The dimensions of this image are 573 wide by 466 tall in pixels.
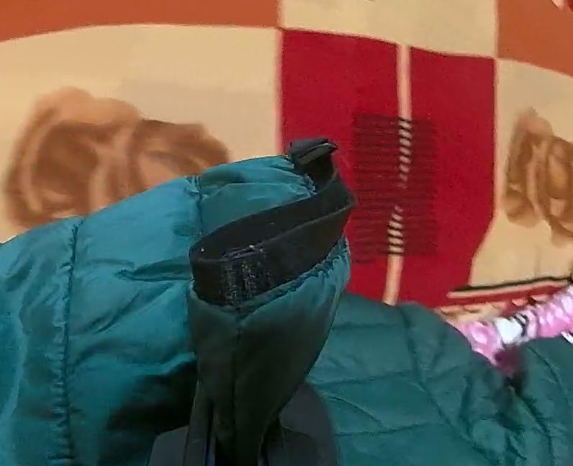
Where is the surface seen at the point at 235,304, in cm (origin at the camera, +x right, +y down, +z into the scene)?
(-0.8, 1.1, 6.9)

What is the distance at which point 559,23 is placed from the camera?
18.56 inches

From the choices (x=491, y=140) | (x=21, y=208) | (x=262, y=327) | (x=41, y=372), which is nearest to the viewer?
(x=262, y=327)

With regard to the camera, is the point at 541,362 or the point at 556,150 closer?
the point at 541,362

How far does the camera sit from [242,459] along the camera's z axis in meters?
0.080

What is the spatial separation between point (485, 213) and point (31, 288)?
467 millimetres

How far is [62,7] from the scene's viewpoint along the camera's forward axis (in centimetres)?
30.8

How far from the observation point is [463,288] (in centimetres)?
47.1

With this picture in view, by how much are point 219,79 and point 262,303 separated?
327 millimetres

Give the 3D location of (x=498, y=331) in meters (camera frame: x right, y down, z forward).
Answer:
(0.249, 0.105, 0.465)

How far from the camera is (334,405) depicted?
0.319 metres

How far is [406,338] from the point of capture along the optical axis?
38.3 centimetres

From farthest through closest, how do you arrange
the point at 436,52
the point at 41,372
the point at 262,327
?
the point at 436,52 > the point at 41,372 > the point at 262,327

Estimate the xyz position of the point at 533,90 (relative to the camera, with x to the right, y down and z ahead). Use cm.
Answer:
(31.3, -18.7, 47.9)

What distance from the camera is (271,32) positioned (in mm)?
368

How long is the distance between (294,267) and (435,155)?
1.335 feet

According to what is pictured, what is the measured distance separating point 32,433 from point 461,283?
1.486 ft

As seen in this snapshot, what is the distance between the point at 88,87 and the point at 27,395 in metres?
0.287

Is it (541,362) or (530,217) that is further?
(530,217)

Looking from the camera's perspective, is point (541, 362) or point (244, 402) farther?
point (541, 362)

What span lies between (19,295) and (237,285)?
0.112 meters

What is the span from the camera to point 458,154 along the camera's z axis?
17.87 inches

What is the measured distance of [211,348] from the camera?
0.072 meters
